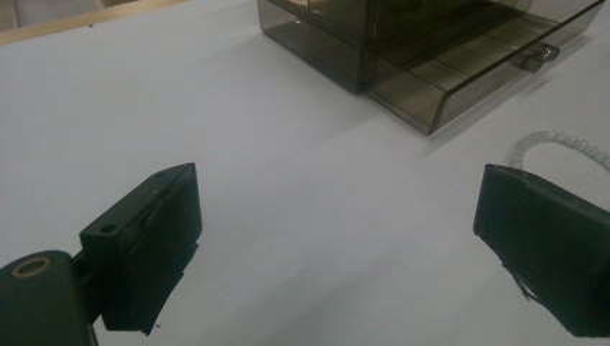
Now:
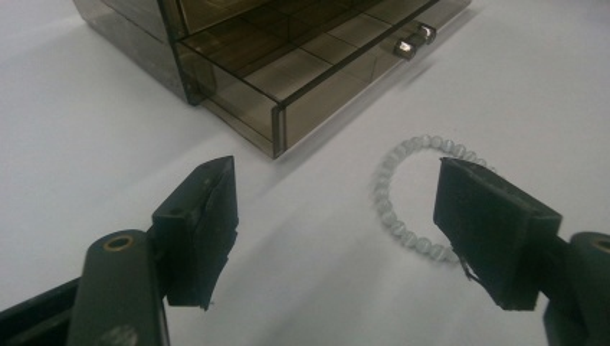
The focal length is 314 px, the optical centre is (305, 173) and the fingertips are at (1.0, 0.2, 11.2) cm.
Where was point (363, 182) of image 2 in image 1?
[500, 158]
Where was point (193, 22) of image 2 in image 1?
[376, 33]
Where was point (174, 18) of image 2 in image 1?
[369, 29]
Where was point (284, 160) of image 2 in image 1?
[434, 138]
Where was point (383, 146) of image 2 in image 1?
[513, 135]
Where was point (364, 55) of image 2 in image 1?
[501, 66]
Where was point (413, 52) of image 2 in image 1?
[538, 66]
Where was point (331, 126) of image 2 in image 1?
[467, 118]
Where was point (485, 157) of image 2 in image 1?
[607, 152]
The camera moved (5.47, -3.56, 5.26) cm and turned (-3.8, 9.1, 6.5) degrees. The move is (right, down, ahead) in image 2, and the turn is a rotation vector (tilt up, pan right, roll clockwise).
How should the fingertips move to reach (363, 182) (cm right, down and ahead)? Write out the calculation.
Same point in image 1: (500, 158)
Lens distortion: small
Corrected for the turn = (500, 158) rotated by (3.8, -9.1, -6.5) degrees = (434, 121)
Parallax in x = 434 - 363 = 71 px
Pixels from centre = 434 - 305 = 129 px
Depth = (focal length * move right - pixels from centre * move ahead) / parallax = (314 * 5.47 - 129 * 5.26) / 71 = (1717.58 - 678.54) / 71 = 1039.04 / 71 = 14.6 cm
Right of the camera = (x - centre x) * depth / focal length = (363 - 305) * 14.6 / 314 = 2.7 cm
Down from the camera = (y - centre y) * depth / focal length = (182 - 173) * 14.6 / 314 = 0.4 cm
From the fingertips = (right, down, depth) - fingertips = (2.7, 0.4, 14.6) - (1.0, 0.2, 11.2) = (1.7, 0.2, 3.4) cm
Between the fingers? no
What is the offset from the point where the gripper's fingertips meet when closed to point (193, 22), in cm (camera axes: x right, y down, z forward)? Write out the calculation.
Same point in image 1: (376, 33)
Lens distortion: small
Corrected for the turn = (376, 33) rotated by (3.8, -9.1, -6.5) degrees = (309, 6)
Parallax in x = 309 - 193 = 116 px
Pixels from centre = 309 - 305 = 4 px
Depth = (focal length * move right - pixels from centre * move ahead) / parallax = (314 * 5.47 - 4 * 5.26) / 116 = (1717.58 - 21.04) / 116 = 1696.54 / 116 = 14.6 cm
Right of the camera = (x - centre x) * depth / focal length = (193 - 305) * 14.6 / 314 = -5.2 cm
Down from the camera = (y - centre y) * depth / focal length = (22 - 173) * 14.6 / 314 = -7.0 cm
From the fingertips = (right, down, depth) - fingertips = (-5.2, -7.0, 14.6) - (1.0, 0.2, 11.2) = (-6.2, -7.2, 3.4) cm
Between the fingers? no
